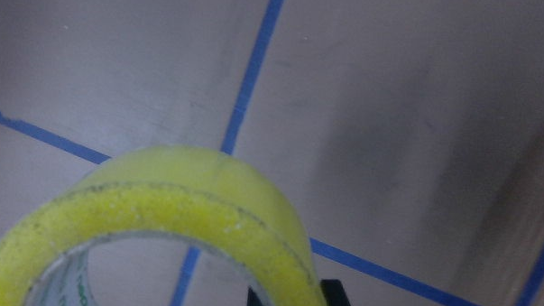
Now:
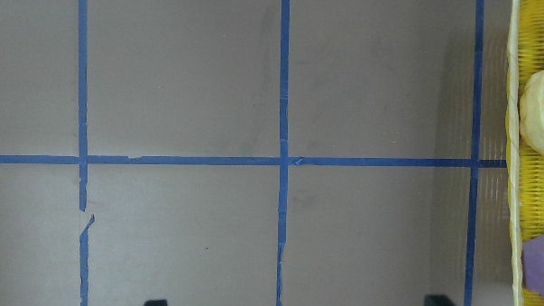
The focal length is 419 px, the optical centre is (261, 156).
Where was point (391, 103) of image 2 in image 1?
[407, 179]
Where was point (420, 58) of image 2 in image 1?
[488, 124]
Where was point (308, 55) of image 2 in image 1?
[300, 55]
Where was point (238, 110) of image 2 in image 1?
[168, 104]
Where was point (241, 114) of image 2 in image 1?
[170, 110]
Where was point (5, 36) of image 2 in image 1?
out of view
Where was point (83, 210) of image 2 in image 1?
out of view
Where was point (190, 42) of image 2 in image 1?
out of view
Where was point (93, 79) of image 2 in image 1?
out of view
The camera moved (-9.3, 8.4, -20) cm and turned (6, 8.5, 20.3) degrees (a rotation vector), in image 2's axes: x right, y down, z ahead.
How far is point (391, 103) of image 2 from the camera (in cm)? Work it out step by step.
Same point in image 1: (407, 179)
Lens distortion: small
Without the rotation = (407, 179) rotated by (-6, -8.5, -20.3) degrees = (348, 181)
Disparity in y = 181 - 103 = 78 px
Pixels from centre = 181 - 156 = 25 px
Depth = (focal length · move down - pixels from centre · move ahead) / disparity = (419 · 8.4 - 25 · (-20)) / 78 = (3519.6 - (-500)) / 78 = 4019.6 / 78 = 51.5 cm
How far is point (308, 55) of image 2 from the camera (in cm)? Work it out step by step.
Same point in image 1: (300, 55)
Lens distortion: small
Without the rotation = (300, 55) rotated by (-6, -8.5, -20.3) degrees = (210, 103)
Disparity in x = 210 - 308 = -98 px
Pixels from centre = 210 - 261 = -51 px
Depth = (focal length · move right - pixels from centre · move ahead) / disparity = (419 · (-9.3) - (-51) · (-20)) / (-98) = (-3896.7 - 1020) / (-98) = -4916.7 / (-98) = 50.2 cm
